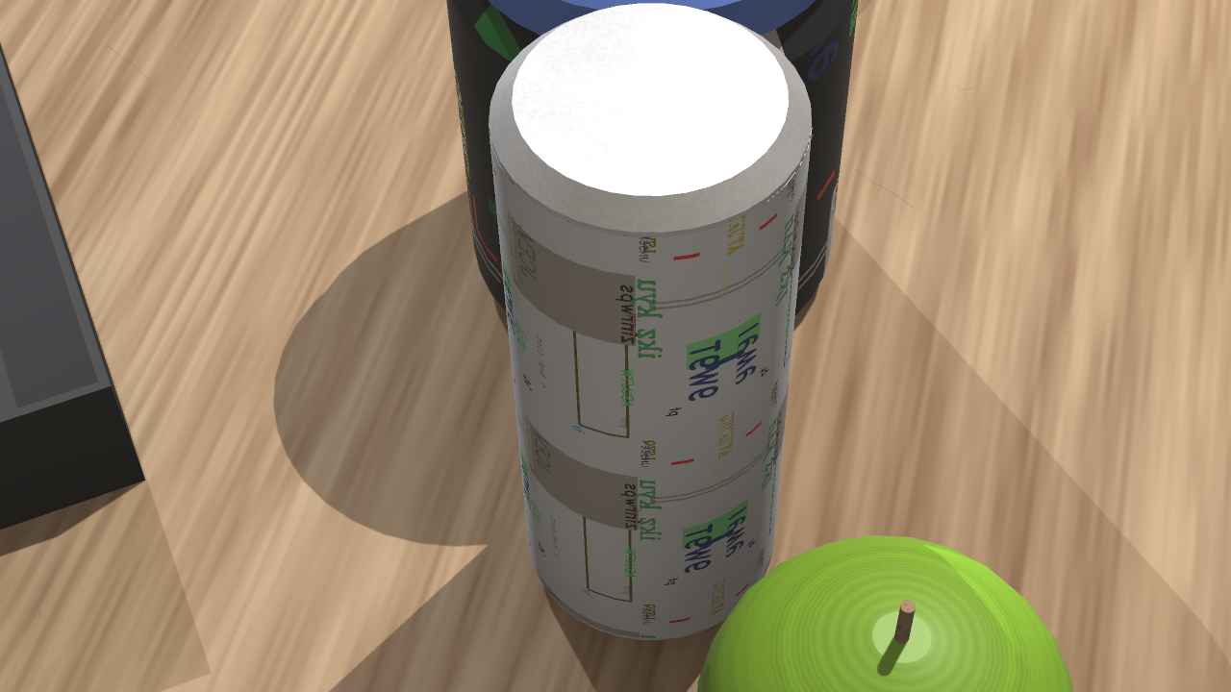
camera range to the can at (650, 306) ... 31 cm
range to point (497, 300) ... 45 cm
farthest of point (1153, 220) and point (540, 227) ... Point (1153, 220)
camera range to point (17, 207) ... 47 cm
